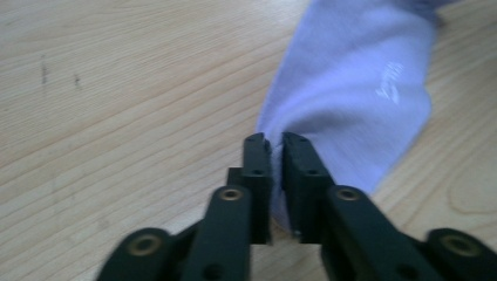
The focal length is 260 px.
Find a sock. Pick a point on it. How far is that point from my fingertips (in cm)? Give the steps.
Where the fingertips would meet: pixel (270, 157), depth ≈ 11.4 cm
Sock: pixel (347, 98), depth ≈ 12.0 cm
Ahead = object depth - fingertip depth = 12.0 - 11.4 = 0.6 cm
Right of the fingertips ≈ 3.7 cm
Down from the fingertips ≈ -2.7 cm
Total distance = sqrt(ahead^2 + right^2 + down^2) = sqrt(0.6^2 + 3.7^2 + (-2.7)^2) = 4.6 cm
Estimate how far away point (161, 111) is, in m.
0.150
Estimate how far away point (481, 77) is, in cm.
14.2
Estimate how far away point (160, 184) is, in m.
0.129
